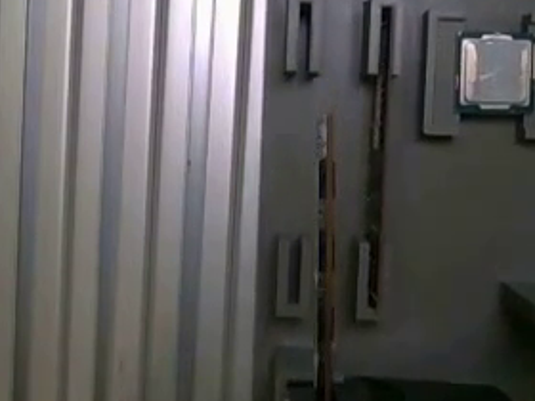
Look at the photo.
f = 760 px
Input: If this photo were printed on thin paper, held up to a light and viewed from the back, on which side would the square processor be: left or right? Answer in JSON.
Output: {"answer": "left"}
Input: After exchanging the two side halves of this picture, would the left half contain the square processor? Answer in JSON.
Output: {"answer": "yes"}
